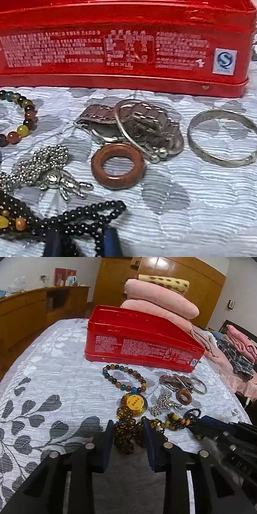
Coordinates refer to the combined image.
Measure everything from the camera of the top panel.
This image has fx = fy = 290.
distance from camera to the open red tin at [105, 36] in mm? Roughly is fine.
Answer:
approximately 194 millimetres
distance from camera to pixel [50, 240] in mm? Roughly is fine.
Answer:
approximately 100 millimetres
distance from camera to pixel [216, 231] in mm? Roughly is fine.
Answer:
approximately 132 millimetres
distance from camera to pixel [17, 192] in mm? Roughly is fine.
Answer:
approximately 152 millimetres
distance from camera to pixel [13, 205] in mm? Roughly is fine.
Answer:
approximately 135 millimetres
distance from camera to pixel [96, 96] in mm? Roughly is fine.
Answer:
approximately 217 millimetres
